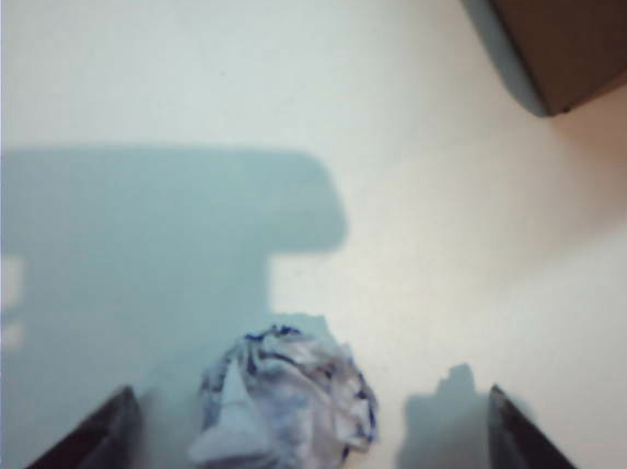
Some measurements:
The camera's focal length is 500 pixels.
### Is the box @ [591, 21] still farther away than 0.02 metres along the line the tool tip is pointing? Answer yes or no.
yes

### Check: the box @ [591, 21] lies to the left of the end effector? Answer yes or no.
no

